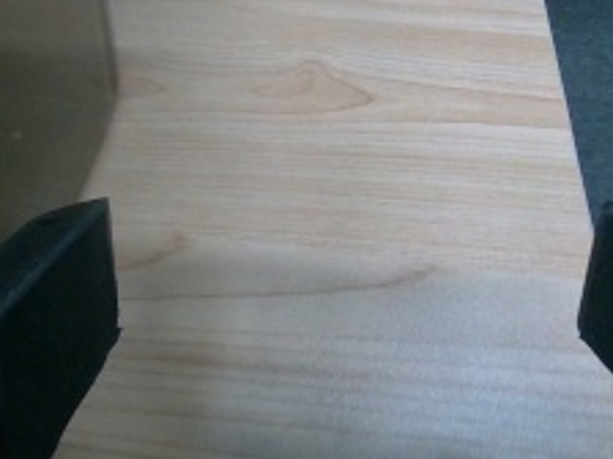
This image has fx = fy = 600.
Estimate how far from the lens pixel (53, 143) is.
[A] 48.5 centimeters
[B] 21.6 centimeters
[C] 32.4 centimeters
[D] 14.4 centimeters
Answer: D
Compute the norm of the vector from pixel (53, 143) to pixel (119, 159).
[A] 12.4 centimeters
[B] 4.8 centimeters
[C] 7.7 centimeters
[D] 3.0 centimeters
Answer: D
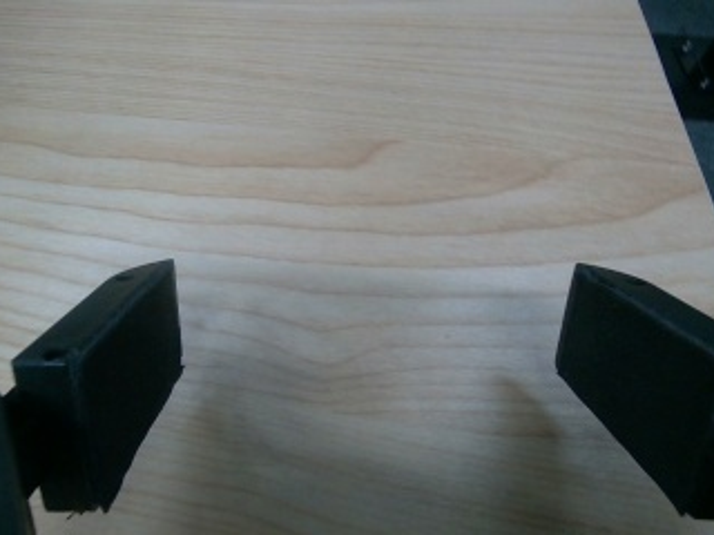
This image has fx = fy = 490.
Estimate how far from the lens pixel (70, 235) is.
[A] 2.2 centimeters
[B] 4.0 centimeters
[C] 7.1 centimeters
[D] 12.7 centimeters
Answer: D
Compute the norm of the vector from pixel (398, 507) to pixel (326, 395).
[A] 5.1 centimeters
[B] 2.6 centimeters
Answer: B
